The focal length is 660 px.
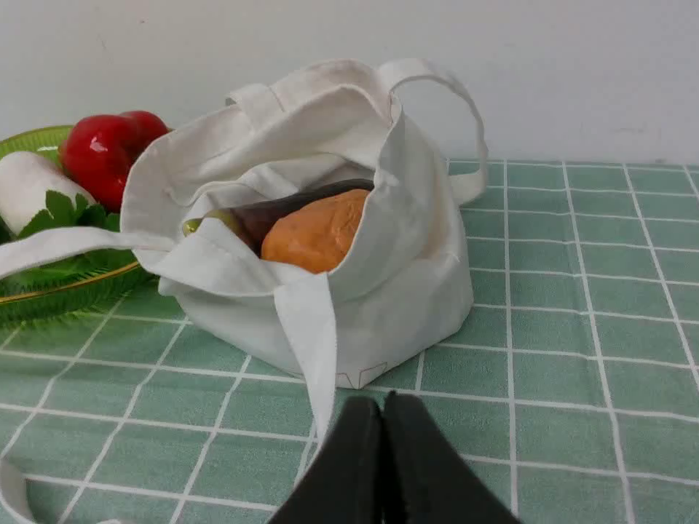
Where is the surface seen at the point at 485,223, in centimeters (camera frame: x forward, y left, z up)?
(45.6, -9.4, 2.6)

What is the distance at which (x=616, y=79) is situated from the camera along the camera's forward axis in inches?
19.57

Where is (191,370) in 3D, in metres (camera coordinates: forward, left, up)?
(0.342, 0.082, -0.057)

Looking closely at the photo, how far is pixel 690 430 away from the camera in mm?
305

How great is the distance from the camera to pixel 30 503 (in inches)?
10.94

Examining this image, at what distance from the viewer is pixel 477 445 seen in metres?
0.30

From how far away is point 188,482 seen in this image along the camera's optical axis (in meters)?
0.29

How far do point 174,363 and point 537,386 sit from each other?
18.7 centimetres

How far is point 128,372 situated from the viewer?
0.34 meters

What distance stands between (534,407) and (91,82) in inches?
17.78

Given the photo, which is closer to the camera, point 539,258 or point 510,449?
point 510,449

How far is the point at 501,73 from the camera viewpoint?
0.51 m

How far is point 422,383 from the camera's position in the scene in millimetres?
328

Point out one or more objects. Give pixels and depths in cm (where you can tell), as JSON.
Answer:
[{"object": "potato", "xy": [317, 233]}, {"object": "bag", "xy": [391, 306]}, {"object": "plate", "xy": [55, 287]}, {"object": "eggplant", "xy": [287, 203], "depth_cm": 39.3}]

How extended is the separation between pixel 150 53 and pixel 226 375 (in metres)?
0.32

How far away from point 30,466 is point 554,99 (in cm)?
42.9

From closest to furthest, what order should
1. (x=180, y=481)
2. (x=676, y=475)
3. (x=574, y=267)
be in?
1. (x=676, y=475)
2. (x=180, y=481)
3. (x=574, y=267)

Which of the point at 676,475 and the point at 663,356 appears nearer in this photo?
the point at 676,475
